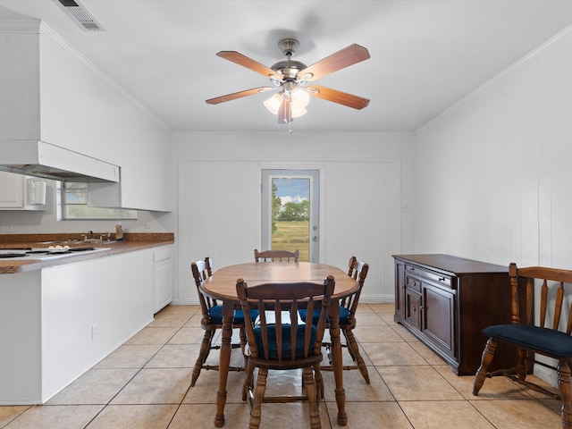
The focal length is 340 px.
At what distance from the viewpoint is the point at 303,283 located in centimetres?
174

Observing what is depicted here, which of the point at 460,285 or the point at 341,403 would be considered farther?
the point at 460,285

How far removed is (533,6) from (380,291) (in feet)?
12.4

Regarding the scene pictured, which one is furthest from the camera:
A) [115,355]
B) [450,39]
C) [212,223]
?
[212,223]

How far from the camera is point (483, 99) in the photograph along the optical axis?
3297 millimetres

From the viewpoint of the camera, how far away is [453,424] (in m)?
2.04

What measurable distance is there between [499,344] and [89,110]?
382 centimetres

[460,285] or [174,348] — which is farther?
[174,348]

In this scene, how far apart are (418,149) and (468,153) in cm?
137

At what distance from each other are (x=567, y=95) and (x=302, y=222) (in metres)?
3.32

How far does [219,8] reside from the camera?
2092 mm

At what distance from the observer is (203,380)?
2.61 metres

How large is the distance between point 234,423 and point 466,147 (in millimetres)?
3379

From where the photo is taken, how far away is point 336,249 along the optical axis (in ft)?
16.3

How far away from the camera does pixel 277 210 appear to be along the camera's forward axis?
16.4 ft

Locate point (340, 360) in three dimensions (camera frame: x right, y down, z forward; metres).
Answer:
(0.34, 0.90, 2.08)

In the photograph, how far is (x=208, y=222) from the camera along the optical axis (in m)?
4.91

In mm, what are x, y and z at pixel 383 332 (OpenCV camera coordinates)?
(1065, 1288, 3674)

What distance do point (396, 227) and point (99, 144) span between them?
3.91 metres

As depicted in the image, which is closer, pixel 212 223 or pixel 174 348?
pixel 174 348

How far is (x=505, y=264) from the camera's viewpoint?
2986mm

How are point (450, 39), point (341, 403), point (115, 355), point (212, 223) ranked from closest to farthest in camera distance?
1. point (341, 403)
2. point (450, 39)
3. point (115, 355)
4. point (212, 223)

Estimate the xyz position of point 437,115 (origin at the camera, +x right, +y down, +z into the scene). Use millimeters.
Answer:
(1898, -1237, 4230)
